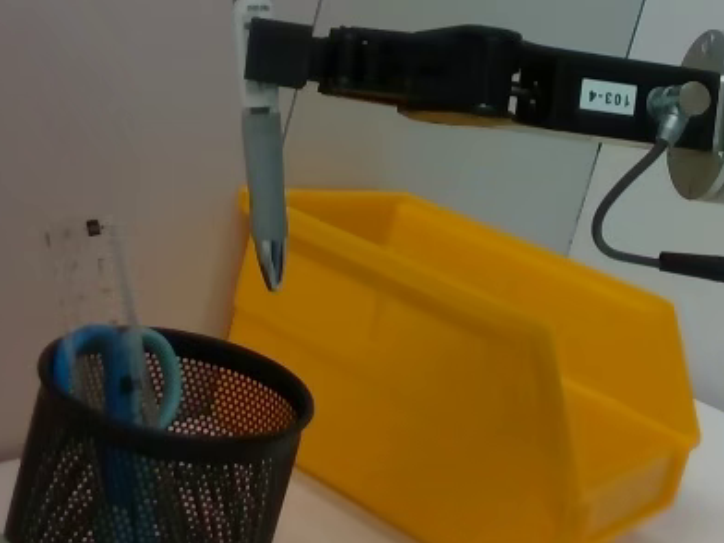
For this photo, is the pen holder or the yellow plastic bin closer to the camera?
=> the pen holder
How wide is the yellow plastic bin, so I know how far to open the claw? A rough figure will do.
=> roughly 23 cm
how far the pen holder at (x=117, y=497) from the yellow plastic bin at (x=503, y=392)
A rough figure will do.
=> roughly 20 cm
